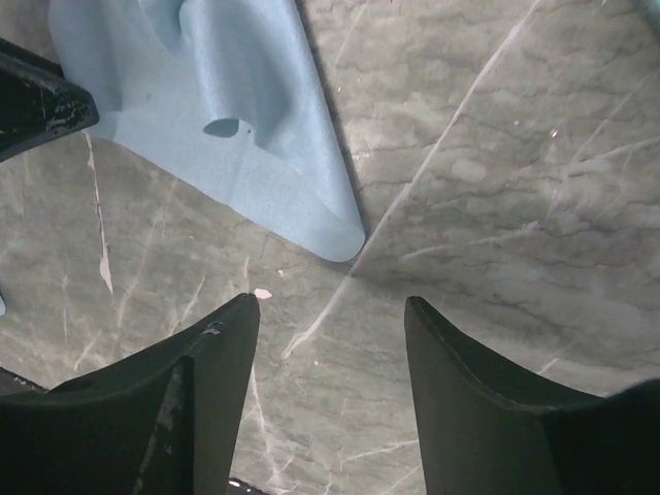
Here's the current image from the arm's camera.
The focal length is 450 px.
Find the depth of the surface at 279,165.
Its depth is about 159 mm.
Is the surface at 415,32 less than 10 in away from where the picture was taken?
yes
